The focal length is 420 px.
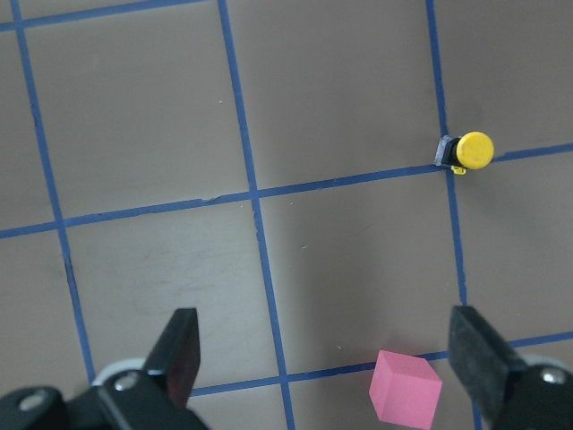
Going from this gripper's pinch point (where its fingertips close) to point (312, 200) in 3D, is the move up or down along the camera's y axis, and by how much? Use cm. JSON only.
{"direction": "up", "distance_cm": 5.5}

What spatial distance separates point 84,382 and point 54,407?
1.677 feet

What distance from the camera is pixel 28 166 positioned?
497 mm

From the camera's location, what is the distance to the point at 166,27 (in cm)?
48.5

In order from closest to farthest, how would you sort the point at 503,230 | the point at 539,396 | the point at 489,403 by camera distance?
the point at 539,396 → the point at 489,403 → the point at 503,230

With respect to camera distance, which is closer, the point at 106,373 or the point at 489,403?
the point at 489,403

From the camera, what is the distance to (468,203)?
0.51 m

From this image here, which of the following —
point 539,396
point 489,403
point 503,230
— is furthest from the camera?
point 503,230

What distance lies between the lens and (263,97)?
1.625 ft

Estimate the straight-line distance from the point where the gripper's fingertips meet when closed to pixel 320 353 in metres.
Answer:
0.39

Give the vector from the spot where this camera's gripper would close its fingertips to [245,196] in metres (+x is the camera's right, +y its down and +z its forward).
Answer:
(-0.069, -0.059, 0.347)

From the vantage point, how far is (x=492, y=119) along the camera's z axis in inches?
19.87

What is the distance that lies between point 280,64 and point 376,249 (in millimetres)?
250

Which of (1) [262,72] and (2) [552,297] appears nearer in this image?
(1) [262,72]

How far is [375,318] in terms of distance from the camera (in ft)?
1.72

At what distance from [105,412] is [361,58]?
47.8 centimetres

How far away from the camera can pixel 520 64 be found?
19.66 inches

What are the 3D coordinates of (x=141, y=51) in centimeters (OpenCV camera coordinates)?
(-17.8, -18.9, 48.7)

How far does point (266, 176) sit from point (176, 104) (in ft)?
0.44

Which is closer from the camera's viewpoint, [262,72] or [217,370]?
[262,72]

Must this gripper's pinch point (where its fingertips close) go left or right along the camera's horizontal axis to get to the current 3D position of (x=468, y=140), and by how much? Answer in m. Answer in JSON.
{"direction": "right", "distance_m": 0.167}

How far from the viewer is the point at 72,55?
486 mm

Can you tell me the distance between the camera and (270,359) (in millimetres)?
527

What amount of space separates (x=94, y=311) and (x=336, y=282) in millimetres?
301

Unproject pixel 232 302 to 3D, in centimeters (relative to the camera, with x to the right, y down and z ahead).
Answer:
(-7.6, 11.0, 51.9)

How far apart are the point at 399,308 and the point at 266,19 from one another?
0.38 meters

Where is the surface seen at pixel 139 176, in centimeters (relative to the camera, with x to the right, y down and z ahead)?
(-18.5, -4.5, 50.1)
